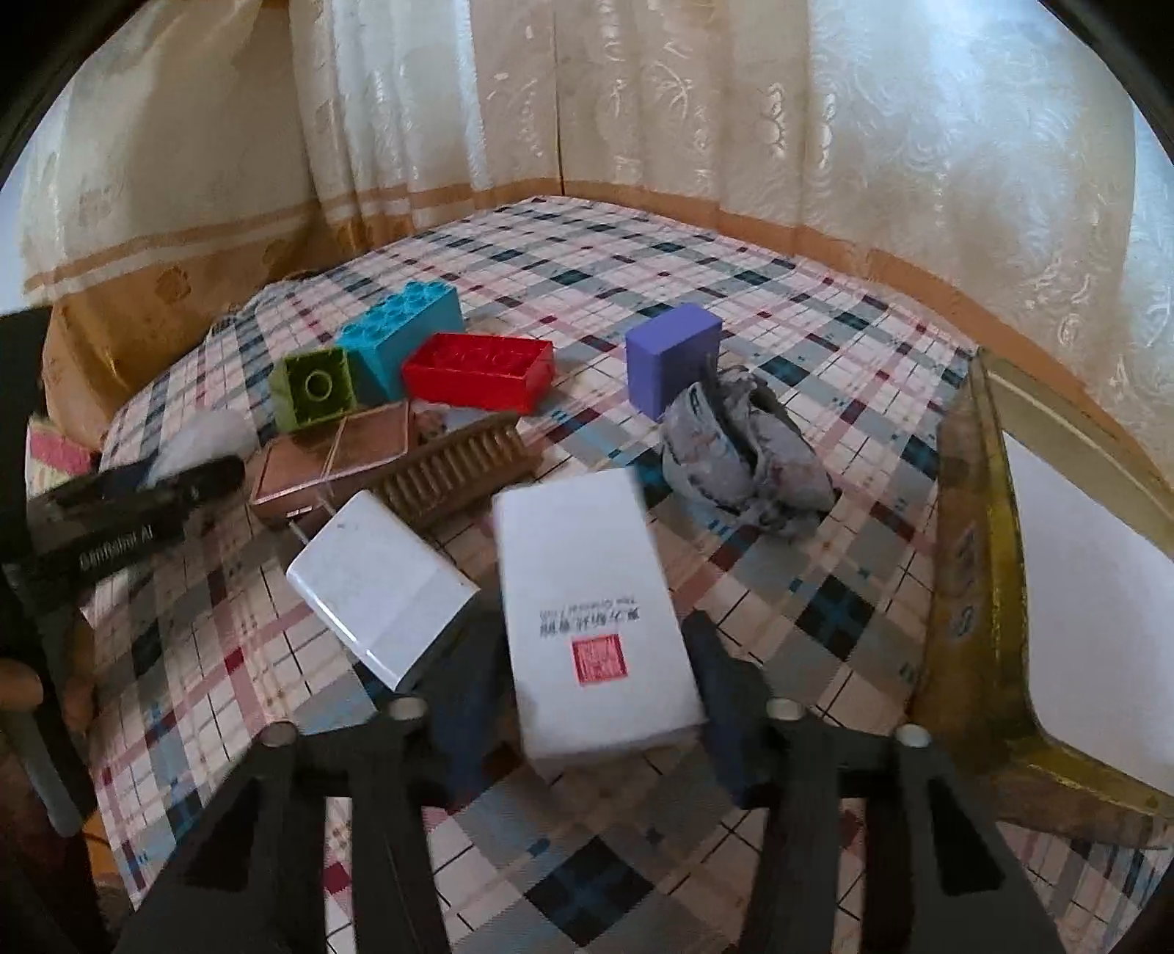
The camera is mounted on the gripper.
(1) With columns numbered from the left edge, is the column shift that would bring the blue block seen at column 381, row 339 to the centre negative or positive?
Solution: positive
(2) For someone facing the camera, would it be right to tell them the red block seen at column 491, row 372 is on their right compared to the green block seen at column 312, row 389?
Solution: no
